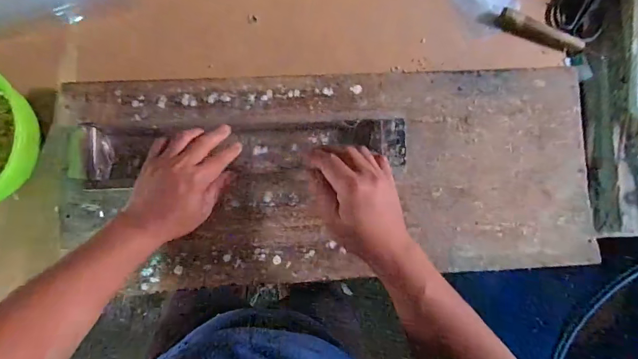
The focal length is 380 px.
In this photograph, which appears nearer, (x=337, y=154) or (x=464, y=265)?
(x=337, y=154)

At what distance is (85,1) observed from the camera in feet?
1.824

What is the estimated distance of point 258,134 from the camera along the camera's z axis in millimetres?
533

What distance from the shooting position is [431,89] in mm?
575

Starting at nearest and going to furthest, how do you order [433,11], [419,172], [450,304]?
[450,304] → [419,172] → [433,11]

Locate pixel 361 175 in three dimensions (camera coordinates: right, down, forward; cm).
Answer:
(4.3, -0.4, 39.4)

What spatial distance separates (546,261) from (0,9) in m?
0.879

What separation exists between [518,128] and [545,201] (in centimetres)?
11.5

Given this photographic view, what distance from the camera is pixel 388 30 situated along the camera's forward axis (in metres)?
0.620

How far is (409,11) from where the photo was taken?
24.72 inches

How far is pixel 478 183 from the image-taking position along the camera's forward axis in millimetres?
571

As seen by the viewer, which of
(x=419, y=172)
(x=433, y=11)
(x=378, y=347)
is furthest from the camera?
(x=433, y=11)

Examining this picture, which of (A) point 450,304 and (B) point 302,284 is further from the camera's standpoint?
(B) point 302,284

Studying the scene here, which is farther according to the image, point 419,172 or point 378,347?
point 419,172

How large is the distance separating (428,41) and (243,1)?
30.9 centimetres

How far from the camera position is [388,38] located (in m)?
0.621

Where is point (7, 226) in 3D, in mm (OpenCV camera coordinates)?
(-485, 74, 561)

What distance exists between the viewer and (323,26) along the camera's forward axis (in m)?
0.606

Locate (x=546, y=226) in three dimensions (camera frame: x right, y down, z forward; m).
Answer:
(0.335, 0.070, 0.573)

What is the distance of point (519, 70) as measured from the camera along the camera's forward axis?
591 mm

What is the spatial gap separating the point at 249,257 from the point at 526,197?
41.9cm

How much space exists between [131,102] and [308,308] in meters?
0.383

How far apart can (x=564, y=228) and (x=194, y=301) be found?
54.6 cm
